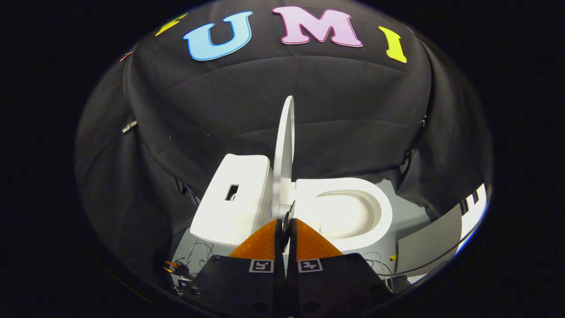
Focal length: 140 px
Estimate how far from the lens the tank near 233,199 is. In meters, please.
=> 0.416
Need to know the nearer one: point 170,148 or point 227,121.
=> point 227,121
Who's farther from the camera here, point 229,83 or point 344,155?
=> point 344,155
